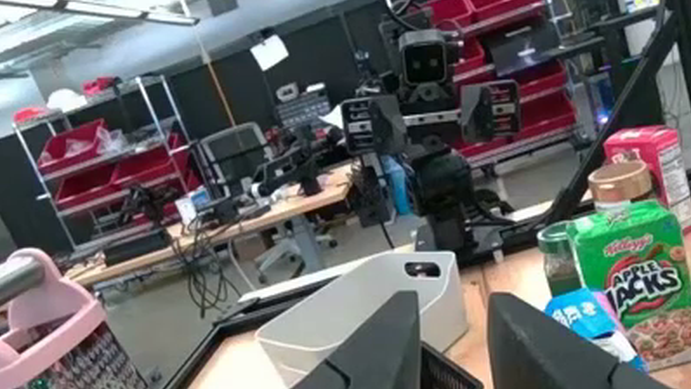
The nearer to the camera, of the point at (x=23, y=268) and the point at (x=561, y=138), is the point at (x=23, y=268).
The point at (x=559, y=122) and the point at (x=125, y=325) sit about 363 cm from each other.
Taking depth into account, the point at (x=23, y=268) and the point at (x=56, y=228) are 516 cm apart.
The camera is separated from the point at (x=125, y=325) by 404 cm.
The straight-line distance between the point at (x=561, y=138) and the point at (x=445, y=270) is 427 cm.
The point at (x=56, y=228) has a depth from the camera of 508 cm.
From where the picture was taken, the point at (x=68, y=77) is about 499 cm away.
